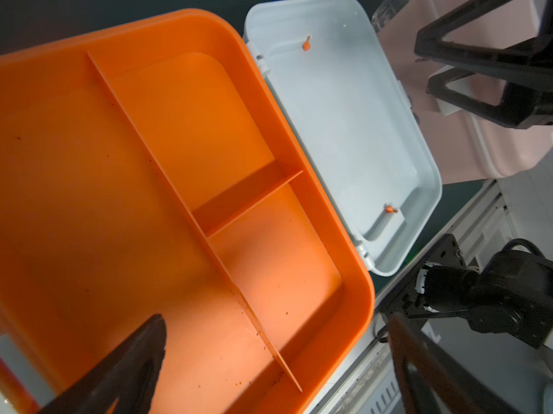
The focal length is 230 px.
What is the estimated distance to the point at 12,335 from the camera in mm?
96

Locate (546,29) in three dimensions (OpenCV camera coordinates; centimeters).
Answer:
(13.6, -8.4, 11.5)

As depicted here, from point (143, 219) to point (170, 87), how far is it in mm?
81

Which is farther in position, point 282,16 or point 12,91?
point 282,16

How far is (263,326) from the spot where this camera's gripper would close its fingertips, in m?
0.079

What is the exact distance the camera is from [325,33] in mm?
225

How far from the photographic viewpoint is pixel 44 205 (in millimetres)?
120

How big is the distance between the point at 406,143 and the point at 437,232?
0.747 ft

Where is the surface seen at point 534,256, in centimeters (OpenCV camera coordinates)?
(29.3, 5.3, 26.5)

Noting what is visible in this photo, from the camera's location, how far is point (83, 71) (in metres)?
0.118

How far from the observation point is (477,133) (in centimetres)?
24.2

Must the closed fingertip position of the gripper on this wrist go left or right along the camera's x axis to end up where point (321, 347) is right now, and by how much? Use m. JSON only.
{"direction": "right", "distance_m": 0.033}

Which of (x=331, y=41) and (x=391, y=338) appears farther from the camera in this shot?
(x=331, y=41)

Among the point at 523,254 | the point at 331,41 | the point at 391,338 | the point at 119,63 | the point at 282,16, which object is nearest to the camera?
the point at 391,338

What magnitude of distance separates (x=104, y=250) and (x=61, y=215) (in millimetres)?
27

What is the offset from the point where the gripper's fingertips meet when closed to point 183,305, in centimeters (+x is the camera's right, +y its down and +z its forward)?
(-5.9, 1.0, 5.3)

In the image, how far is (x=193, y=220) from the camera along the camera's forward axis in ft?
0.458

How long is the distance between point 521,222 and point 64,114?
0.734m

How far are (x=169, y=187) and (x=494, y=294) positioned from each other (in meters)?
0.339

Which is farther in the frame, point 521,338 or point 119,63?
point 521,338

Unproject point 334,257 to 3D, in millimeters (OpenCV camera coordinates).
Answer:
(47, 38, 189)

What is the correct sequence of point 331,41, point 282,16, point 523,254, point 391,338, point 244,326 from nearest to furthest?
point 391,338, point 244,326, point 282,16, point 331,41, point 523,254

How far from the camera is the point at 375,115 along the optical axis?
0.804 feet

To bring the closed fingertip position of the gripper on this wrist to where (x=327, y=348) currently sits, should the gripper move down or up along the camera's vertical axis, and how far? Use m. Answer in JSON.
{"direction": "down", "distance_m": 0.046}

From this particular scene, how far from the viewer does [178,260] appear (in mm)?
147

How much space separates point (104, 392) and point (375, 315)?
1.118ft

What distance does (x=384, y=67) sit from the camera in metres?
0.240
